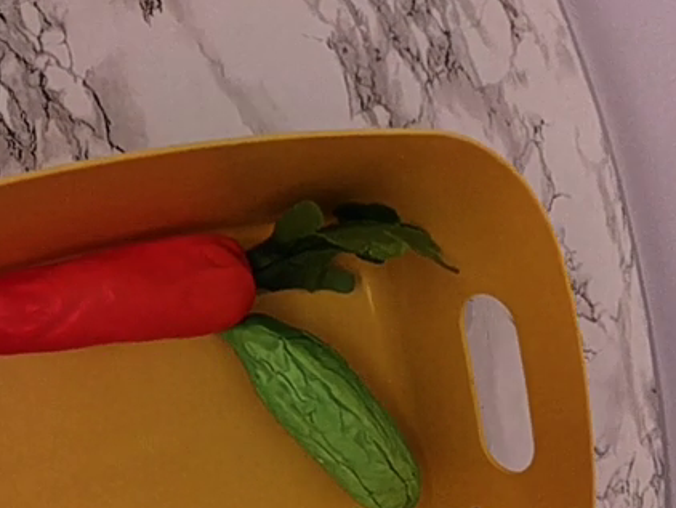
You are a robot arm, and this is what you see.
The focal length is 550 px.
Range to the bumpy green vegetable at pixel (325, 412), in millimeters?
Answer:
Roughly 228mm from the viewpoint.
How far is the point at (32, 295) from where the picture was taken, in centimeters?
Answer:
About 18.8cm from the camera.
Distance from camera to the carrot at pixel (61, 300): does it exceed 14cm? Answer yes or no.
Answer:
Yes.
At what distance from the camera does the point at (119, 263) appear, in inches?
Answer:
Maybe 7.9in.
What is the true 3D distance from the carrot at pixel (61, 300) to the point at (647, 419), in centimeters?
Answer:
I get 42.7cm.
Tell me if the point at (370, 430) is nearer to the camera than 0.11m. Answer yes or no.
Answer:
No.
